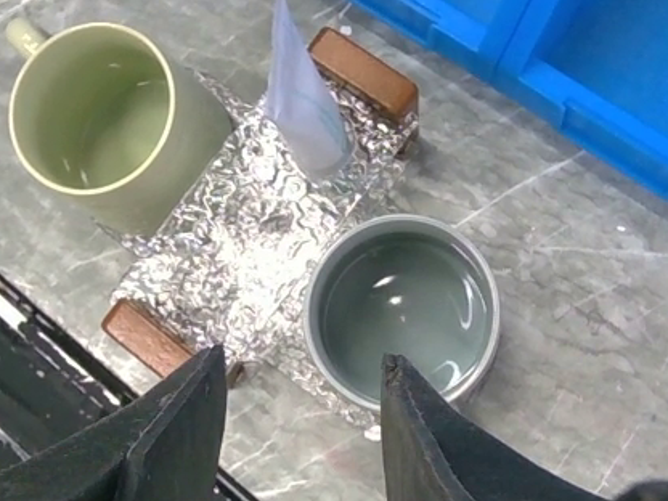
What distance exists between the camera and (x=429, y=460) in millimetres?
86

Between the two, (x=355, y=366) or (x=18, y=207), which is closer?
(x=355, y=366)

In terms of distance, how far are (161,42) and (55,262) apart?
6.15 inches

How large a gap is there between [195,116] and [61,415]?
203mm

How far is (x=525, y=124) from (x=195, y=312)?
22.0 centimetres

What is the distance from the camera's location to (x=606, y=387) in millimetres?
384

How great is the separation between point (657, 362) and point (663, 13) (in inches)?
7.94

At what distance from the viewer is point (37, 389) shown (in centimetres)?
42.5

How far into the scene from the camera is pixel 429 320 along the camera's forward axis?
394 mm

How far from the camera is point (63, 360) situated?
42.6 centimetres

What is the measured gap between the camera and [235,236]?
1.168 ft

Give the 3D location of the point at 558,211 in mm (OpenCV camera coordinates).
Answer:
(128, -22, 403)

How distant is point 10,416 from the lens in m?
0.423

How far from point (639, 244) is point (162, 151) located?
10.44 inches

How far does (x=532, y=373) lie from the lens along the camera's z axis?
1.281 ft

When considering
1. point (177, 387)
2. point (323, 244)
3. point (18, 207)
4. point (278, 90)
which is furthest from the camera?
point (18, 207)

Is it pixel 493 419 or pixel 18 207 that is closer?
pixel 493 419

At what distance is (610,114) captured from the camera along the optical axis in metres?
0.352

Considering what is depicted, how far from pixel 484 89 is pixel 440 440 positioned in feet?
1.170

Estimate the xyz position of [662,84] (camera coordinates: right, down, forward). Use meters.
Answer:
(0.188, -0.095, 0.404)

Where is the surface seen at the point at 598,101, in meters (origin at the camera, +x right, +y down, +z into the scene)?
(0.133, -0.074, 0.354)

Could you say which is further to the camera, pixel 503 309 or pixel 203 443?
pixel 503 309

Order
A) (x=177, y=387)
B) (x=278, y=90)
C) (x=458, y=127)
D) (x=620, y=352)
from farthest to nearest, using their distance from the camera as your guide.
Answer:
(x=458, y=127), (x=620, y=352), (x=278, y=90), (x=177, y=387)
